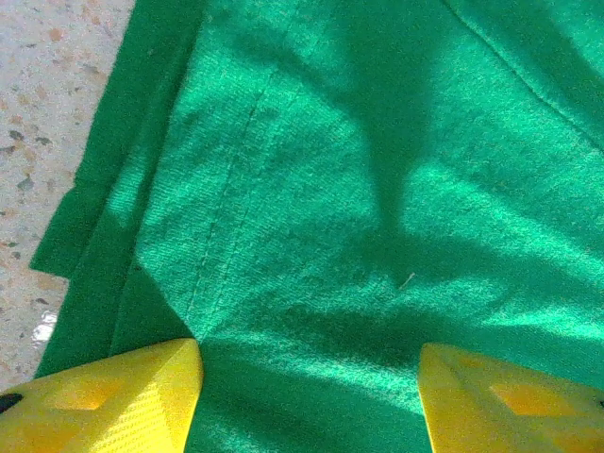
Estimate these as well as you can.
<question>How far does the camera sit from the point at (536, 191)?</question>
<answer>About 9.4 cm</answer>
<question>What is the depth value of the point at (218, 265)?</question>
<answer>About 8.5 cm</answer>
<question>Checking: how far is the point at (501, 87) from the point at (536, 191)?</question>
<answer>About 2.8 cm</answer>
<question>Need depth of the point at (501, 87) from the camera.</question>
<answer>About 8.8 cm</answer>
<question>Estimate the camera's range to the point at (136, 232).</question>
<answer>About 8.1 cm</answer>
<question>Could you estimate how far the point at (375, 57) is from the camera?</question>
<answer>About 8.3 cm</answer>
